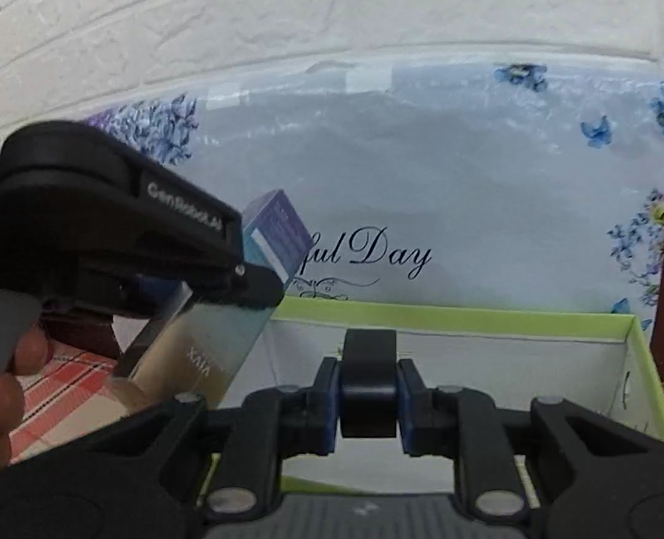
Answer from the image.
Give me the depth of the point at [396, 43]. Answer in a sentence.
Answer: That's 0.266 m.
Compute the norm of the vector from the point at [396, 43] to the point at [314, 194]. Tell me briefly.
Answer: Just about 0.114 m.
Say the depth of the point at [418, 43]. Answer in a sentence.
Answer: Its depth is about 0.261 m.
